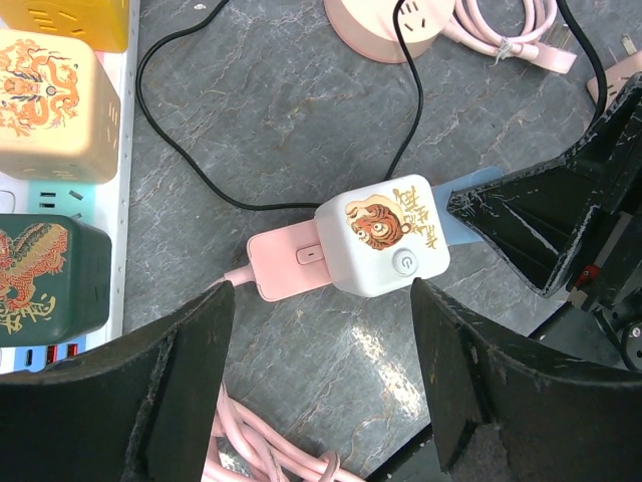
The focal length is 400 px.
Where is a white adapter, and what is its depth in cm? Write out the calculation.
Position in the image: (379, 231)
Edges: (324, 254), (440, 222)
Apparent size = sqrt((440 - 324)^2 + (254 - 222)^2) = 120 px
Actual size ≈ 6.7 cm
Depth = focal length * actual size / apparent size = 400 * 6.7 / 120 = 22.3 cm
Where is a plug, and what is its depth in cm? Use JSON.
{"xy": [623, 70], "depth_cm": 33.0}
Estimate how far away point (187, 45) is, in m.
0.280
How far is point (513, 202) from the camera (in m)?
0.201
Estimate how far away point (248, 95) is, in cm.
28.6
